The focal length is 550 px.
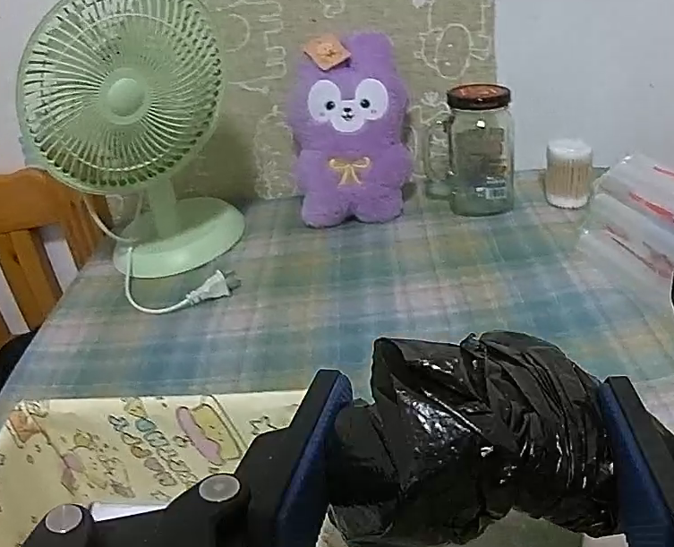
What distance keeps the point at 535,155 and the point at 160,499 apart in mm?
622

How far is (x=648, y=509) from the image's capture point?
6.8cm

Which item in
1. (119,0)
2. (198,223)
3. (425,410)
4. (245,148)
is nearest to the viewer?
(425,410)

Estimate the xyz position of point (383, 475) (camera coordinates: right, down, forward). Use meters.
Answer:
(0.007, 0.037, 0.097)

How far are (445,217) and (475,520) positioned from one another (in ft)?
1.810

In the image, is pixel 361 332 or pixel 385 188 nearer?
pixel 361 332

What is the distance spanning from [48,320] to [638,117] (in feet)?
2.621

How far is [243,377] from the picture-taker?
446 millimetres

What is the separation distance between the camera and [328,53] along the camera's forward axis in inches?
24.10

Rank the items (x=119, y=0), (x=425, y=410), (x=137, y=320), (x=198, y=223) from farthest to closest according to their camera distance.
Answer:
(x=198, y=223), (x=137, y=320), (x=119, y=0), (x=425, y=410)

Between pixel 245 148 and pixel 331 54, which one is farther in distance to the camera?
pixel 245 148

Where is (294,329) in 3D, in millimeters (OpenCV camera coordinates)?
(-39, 49, 489)

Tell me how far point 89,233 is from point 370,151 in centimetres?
42.6

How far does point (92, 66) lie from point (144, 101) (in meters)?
0.064

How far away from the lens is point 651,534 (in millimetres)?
66

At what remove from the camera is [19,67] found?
427 millimetres

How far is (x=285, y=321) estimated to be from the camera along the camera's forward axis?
1.651 ft

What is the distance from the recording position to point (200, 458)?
29.5cm

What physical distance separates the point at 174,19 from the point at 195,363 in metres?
0.312

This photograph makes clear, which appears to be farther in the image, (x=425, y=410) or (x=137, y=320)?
(x=137, y=320)

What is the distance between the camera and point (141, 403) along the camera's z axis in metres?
0.285

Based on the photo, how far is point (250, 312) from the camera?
523 millimetres

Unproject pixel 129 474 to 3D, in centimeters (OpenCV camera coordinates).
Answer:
(-13.3, 12.1, 30.7)
